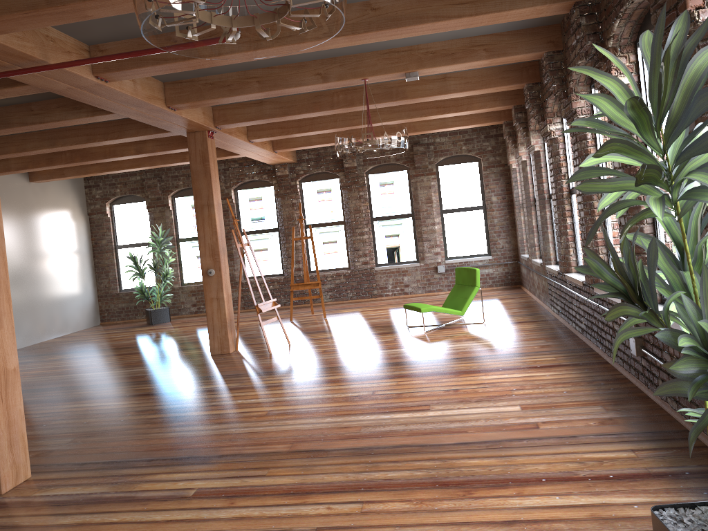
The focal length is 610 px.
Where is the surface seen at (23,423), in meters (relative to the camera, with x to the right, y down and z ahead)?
(-2.33, 1.32, 4.32)

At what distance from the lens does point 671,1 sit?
11.3ft

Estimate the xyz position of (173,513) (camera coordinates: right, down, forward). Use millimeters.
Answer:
(-1029, 1577, 3498)

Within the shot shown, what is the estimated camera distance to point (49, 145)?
8.72 metres

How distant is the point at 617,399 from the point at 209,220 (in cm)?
567

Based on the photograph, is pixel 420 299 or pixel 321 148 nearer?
pixel 420 299

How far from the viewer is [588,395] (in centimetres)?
485

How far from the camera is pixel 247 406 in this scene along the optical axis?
18.5 feet

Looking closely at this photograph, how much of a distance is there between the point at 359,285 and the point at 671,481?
32.5ft

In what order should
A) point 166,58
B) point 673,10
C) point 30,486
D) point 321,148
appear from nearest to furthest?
point 673,10 → point 30,486 → point 166,58 → point 321,148

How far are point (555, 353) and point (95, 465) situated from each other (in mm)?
4454

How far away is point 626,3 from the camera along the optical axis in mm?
4199

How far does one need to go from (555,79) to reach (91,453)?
18.0 ft

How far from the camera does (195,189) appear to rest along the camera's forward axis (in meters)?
8.42

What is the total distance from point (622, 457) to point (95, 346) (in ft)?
29.9

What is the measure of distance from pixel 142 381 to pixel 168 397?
1126 mm

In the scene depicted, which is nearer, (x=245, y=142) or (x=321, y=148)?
(x=245, y=142)

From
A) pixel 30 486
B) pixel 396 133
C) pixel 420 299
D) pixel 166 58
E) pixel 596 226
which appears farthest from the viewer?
pixel 420 299

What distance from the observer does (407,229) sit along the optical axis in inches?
512

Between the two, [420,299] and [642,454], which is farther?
[420,299]

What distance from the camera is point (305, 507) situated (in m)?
3.39

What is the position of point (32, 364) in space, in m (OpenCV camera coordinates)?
(-4.91, 1.94, 9.35)

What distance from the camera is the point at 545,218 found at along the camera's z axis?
9110 millimetres
